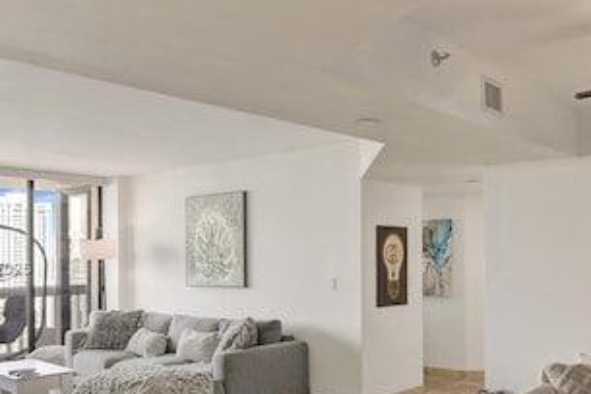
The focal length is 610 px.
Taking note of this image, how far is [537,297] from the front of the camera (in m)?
4.26

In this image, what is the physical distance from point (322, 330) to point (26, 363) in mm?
2885

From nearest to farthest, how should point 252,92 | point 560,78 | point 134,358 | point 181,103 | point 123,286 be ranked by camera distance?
point 252,92 → point 560,78 → point 181,103 → point 134,358 → point 123,286

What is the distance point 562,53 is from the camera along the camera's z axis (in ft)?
10.4

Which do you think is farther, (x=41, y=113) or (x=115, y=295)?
(x=115, y=295)

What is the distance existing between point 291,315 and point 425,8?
3.96m

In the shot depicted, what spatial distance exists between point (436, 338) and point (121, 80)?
5.37 meters

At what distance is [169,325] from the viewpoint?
6895 millimetres

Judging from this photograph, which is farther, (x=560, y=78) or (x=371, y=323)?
(x=371, y=323)

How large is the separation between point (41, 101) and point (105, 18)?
2803mm

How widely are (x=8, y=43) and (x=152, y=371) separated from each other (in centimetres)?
321

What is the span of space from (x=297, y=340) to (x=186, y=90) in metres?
3.44

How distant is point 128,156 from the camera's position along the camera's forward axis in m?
7.01

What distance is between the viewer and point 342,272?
5673mm

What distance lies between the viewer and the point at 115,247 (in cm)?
811

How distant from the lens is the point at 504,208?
4.54 m

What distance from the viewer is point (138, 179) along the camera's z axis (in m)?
8.49

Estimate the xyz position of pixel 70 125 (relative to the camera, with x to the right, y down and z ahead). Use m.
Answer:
(-1.80, -0.55, 5.55)

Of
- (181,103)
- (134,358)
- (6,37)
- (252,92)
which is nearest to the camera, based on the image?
(6,37)

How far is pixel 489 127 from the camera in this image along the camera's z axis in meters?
3.41

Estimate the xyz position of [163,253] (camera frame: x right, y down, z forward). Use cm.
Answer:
(-158, 73, 792)

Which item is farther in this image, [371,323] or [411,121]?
[371,323]

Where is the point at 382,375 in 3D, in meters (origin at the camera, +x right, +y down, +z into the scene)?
(0.83, 1.69, 5.56)
